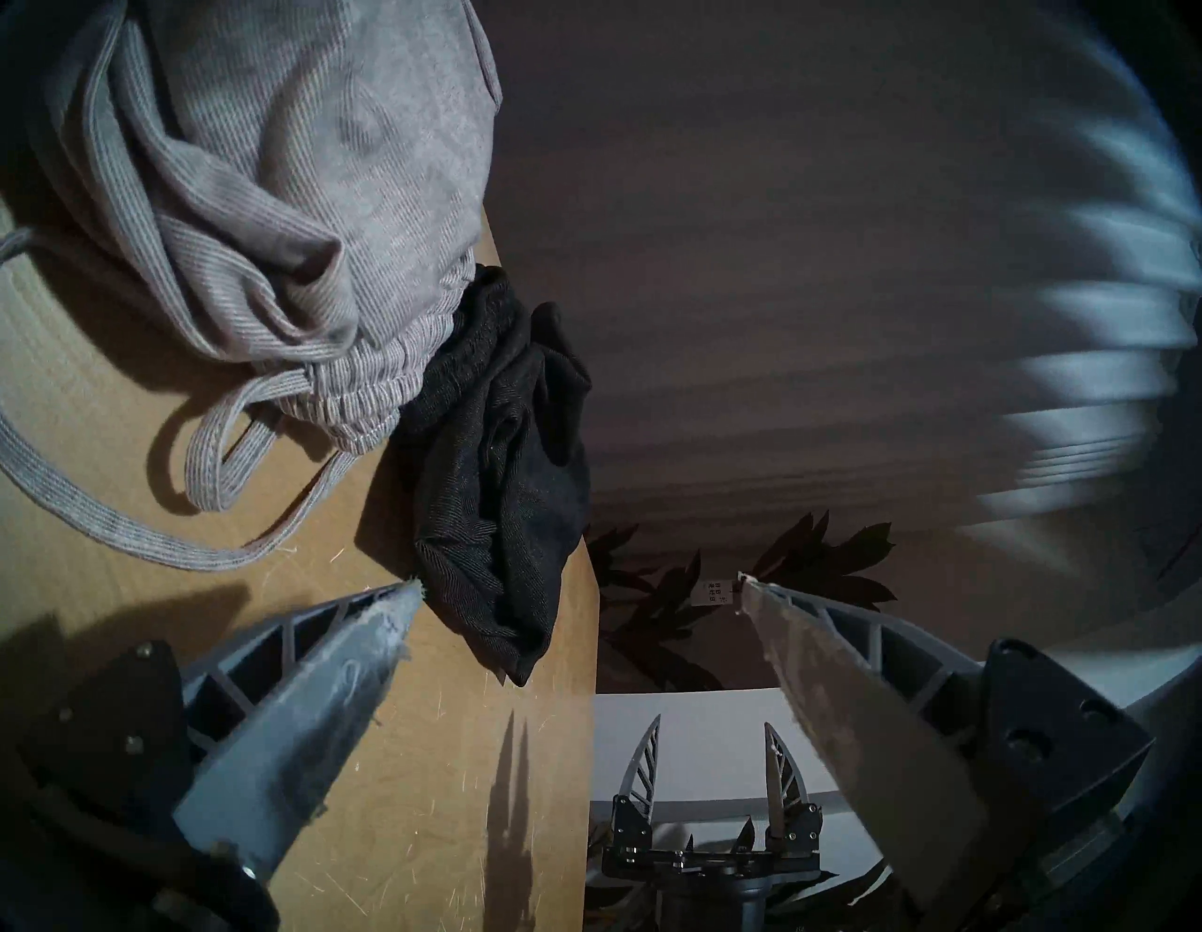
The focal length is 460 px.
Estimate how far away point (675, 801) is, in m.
0.775
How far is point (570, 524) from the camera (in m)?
0.394
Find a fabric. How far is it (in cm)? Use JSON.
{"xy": [281, 163], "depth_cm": 8.5}
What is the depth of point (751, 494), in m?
1.419
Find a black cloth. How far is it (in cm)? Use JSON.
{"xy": [503, 483], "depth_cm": 26.6}
